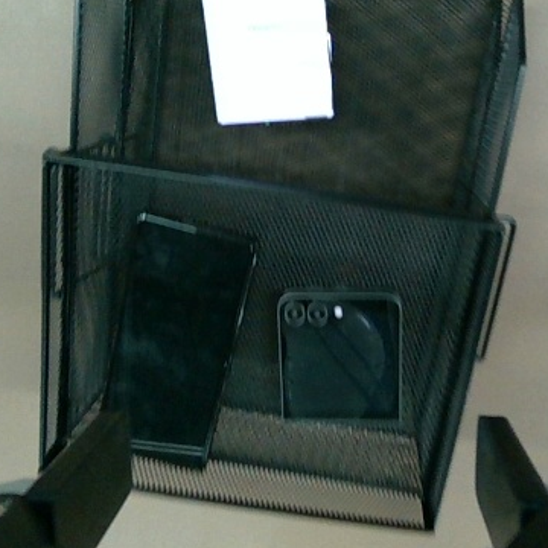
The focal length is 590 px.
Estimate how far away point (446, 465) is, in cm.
36.2
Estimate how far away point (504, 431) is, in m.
0.14
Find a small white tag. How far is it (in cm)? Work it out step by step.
Location: (268, 34)
Edge pixels: (210, 54), (329, 44)
Span in pixels = √((329 - 210)² + (54 - 44)²) = 119 px
Real span ≈ 7.7 cm
Distance from the camera = focal length × real span / span in pixels = 590 × 7.7 / 119 = 38.2 cm
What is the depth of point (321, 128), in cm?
44.9
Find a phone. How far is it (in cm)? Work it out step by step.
Location: (189, 273)
Edge pixels: (144, 454), (199, 227)
Span in pixels = √((199 - 144)² + (454 - 227)²) = 234 px
Real span ≈ 16.8 cm
Distance from the camera = focal length × real span / span in pixels = 590 × 16.8 / 234 = 42.4 cm
